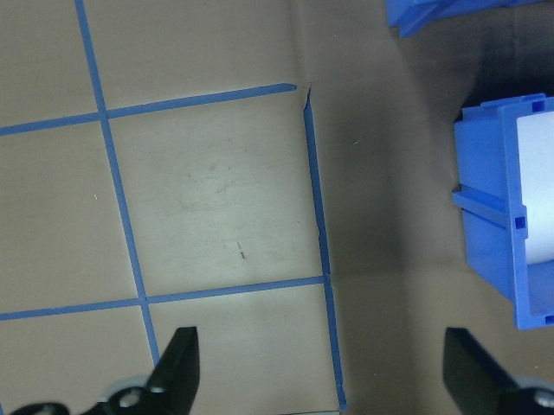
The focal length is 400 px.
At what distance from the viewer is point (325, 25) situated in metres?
0.45

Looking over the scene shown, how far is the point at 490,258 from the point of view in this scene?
40.9 cm

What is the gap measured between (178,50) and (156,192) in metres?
0.17

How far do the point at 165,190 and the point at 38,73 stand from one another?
0.653ft

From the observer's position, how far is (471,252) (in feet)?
1.53

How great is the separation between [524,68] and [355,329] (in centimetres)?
36.4

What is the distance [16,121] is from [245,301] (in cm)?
35.5

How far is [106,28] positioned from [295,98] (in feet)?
0.75

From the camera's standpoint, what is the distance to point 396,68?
0.45 metres

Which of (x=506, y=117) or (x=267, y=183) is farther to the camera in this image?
(x=267, y=183)

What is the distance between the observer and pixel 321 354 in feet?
1.72

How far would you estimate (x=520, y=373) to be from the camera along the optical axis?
516mm

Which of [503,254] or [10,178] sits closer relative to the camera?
[503,254]

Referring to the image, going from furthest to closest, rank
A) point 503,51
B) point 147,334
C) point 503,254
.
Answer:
point 147,334 → point 503,51 → point 503,254

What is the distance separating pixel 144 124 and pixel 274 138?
156mm

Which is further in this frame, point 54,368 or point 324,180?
point 54,368

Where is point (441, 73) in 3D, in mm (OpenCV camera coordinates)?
(180, -152, 449)

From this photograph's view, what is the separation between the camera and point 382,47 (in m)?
0.45

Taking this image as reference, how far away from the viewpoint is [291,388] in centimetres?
53.5

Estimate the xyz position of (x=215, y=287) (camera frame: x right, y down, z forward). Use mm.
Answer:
(-83, 102, 511)

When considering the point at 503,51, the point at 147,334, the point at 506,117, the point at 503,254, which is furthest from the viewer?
the point at 147,334

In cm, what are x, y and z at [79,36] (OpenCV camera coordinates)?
(-23.1, -19.7, 45.8)

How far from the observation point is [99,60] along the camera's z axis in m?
0.46
